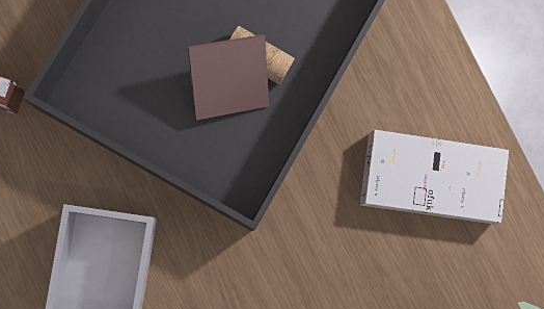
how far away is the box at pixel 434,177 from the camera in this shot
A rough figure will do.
42 inches
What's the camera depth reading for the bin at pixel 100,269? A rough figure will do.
41 inches
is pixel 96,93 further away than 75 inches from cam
no
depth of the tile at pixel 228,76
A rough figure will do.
41 inches
